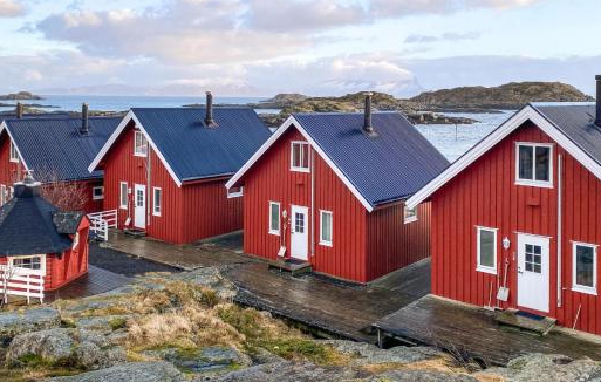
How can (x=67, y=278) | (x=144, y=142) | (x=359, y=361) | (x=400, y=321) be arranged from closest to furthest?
(x=359, y=361) → (x=400, y=321) → (x=67, y=278) → (x=144, y=142)

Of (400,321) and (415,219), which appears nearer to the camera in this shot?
(400,321)

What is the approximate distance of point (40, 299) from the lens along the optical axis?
1724cm

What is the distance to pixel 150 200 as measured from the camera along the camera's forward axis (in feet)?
84.3

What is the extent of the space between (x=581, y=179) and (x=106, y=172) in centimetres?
2089

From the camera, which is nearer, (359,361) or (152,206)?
(359,361)

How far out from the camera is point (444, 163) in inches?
923

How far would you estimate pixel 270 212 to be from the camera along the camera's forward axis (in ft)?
71.1

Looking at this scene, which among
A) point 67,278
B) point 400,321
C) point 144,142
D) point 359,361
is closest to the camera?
point 359,361

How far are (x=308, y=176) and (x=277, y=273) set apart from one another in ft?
11.4

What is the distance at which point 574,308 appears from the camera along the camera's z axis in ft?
47.2

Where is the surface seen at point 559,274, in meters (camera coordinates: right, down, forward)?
(6.35, 2.05, 14.57)

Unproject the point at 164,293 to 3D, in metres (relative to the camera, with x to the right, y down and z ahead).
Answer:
(-3.77, 2.84, 16.38)

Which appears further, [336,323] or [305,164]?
[305,164]

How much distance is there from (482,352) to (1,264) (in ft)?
45.3

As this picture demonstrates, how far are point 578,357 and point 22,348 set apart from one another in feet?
36.3

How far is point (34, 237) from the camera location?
59.6 feet

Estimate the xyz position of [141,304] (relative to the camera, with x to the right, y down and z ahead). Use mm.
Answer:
(-4137, 2931, 15343)

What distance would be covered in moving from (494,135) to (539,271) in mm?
3596

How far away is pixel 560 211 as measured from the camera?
14.4 meters

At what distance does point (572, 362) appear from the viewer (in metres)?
11.8

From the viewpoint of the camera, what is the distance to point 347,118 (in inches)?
875

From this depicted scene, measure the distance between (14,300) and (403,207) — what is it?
12.5 metres
